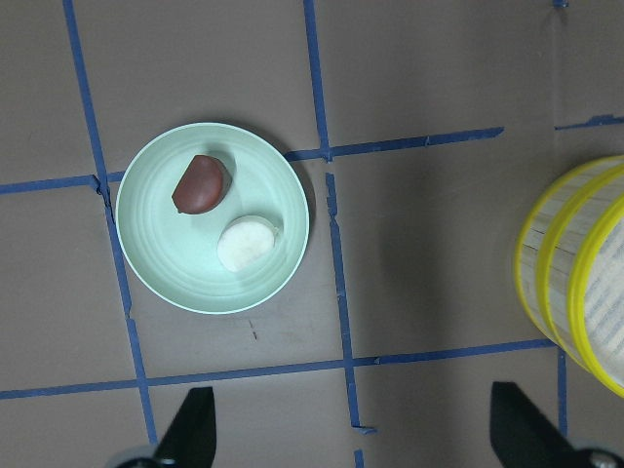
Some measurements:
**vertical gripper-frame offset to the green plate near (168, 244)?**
You need 0.4 inches up.

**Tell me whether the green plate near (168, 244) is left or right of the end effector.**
Left, as far as I can tell.

